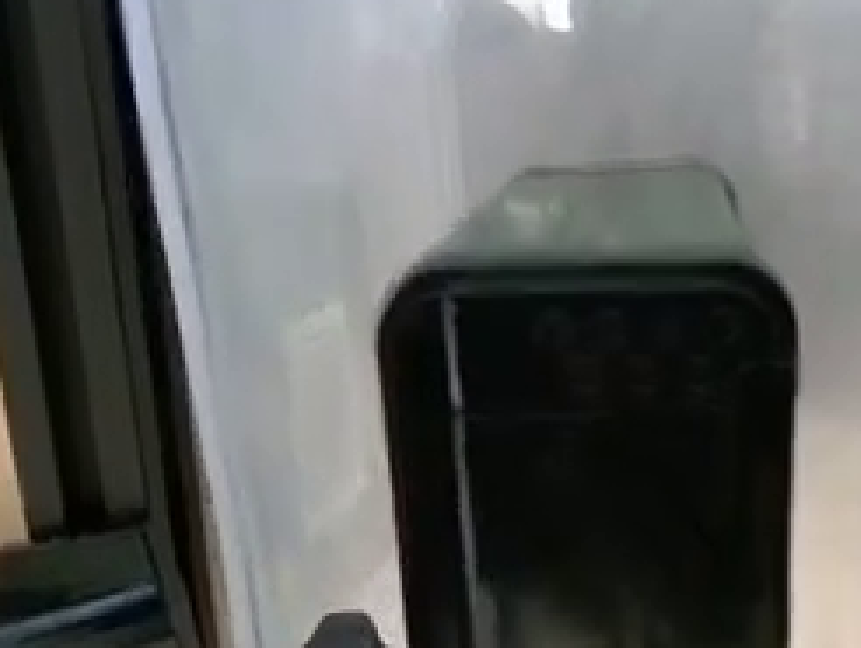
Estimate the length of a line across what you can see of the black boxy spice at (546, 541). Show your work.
Physical size ≈ 3.1 cm
Edge pixels: (400, 541), (789, 541)
Apparent size = 789 − 400 = 389 px
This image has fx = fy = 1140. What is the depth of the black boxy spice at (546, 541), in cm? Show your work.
Distance = focal length × physical size / apparent size = 1140 × 3.1 / 389 = 9.1 cm
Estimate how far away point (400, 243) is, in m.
0.169
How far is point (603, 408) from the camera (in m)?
0.085
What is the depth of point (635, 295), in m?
0.082
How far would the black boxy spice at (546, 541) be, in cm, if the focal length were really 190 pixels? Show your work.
Distance = focal length × physical size / apparent size = 190 × 3.1 / 389 = 1.5 cm
